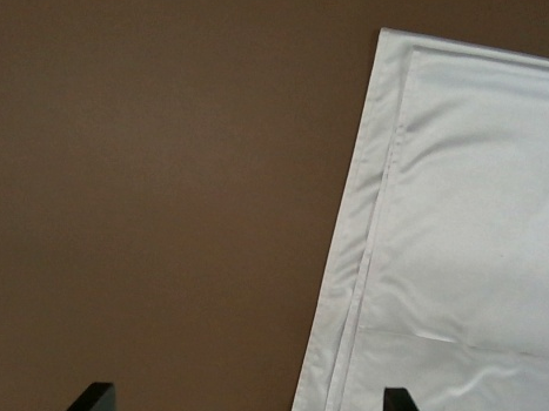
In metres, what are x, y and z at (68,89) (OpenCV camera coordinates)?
(-0.263, -0.148, 0.594)

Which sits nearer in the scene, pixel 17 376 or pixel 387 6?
pixel 387 6

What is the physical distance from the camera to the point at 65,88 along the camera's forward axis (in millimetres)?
594

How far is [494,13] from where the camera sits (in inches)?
22.10

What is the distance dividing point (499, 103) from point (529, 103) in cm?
3.7

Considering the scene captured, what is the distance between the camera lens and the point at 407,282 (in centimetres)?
57.4

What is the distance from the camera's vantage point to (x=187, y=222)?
1.938ft

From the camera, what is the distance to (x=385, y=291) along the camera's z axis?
57.6 cm

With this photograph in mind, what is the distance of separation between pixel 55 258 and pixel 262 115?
0.332m

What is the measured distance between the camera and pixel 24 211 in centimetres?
60.2

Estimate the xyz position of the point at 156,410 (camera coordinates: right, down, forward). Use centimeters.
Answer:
(-16.0, 27.8, 60.0)

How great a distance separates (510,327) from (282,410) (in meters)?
0.316

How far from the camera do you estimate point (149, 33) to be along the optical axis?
1.924 feet

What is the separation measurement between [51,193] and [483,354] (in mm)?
601

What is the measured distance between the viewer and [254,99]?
0.582 meters

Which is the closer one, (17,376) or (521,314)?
(521,314)

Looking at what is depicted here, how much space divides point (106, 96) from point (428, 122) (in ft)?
1.335

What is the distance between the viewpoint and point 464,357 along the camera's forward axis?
57.3 cm

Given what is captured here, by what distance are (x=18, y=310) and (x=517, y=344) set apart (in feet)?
2.170

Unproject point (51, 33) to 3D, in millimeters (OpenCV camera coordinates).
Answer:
(-284, -218, 593)
